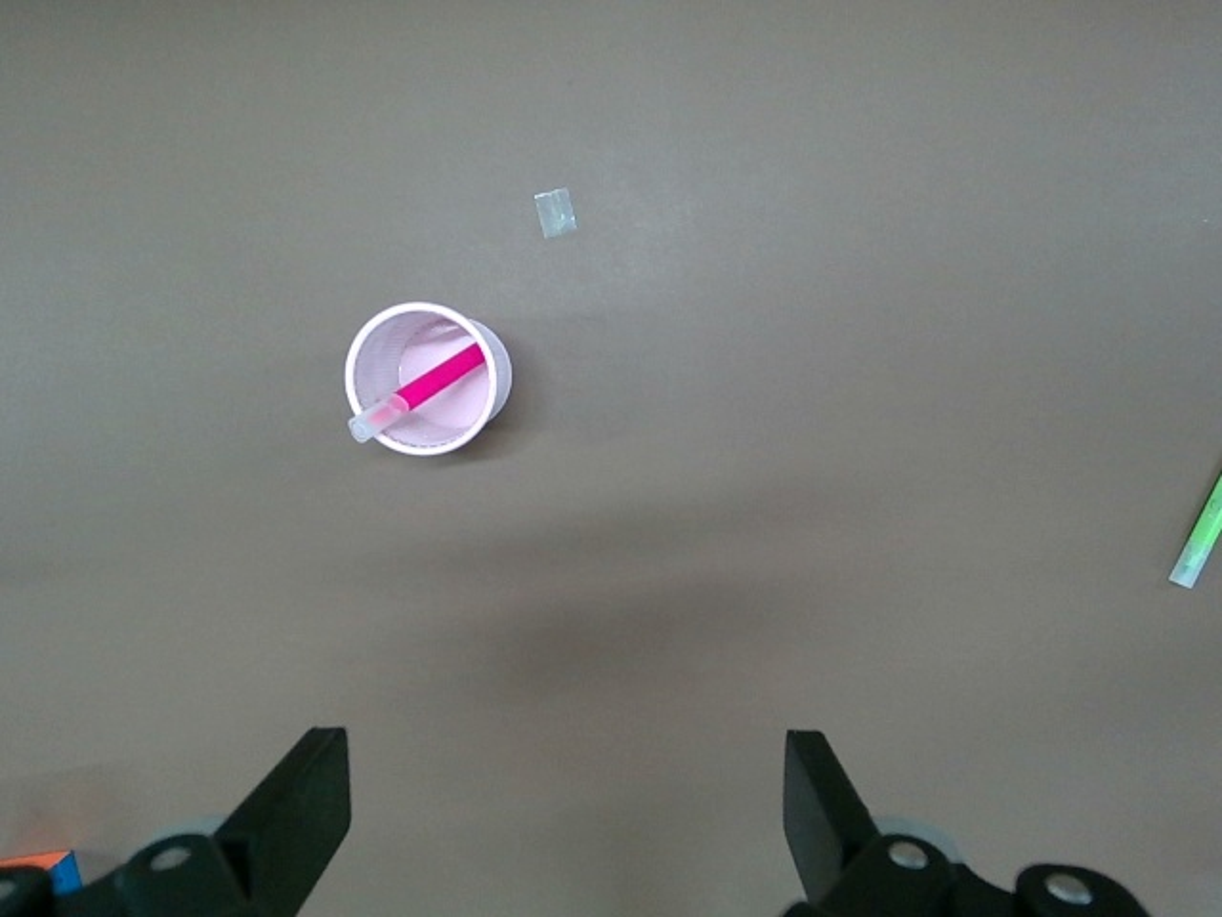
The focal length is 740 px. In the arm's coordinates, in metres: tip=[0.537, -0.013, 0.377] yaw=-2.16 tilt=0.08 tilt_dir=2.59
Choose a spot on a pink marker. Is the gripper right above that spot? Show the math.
Pink marker: pixel (384, 411)
Where the gripper would land: (601, 462)
Gap right in the picture ≈ -0.125 m
Gap up in the picture ≈ 0.050 m
Picture right, in the arm's axes = (cos(yaw), sin(yaw)) = (cos(-2.16), sin(-2.16)) = (-0.556, -0.831)
Picture up, in the arm's axes = (-sin(yaw), cos(yaw)) = (0.831, -0.556)
Move = gap right × picture right + gap up × picture up = -0.125 × (-0.556, -0.831) + 0.050 × (0.831, -0.556) = (0.111, 0.076) m
Target = tip + move = (0.537, -0.013) + (0.111, 0.076) = (0.648, 0.063) m
Distance to move = √(0.111² + 0.076²) = 0.135 m
Lined up (within 0.02 m)? 0.135 ≥ 0.02, so no
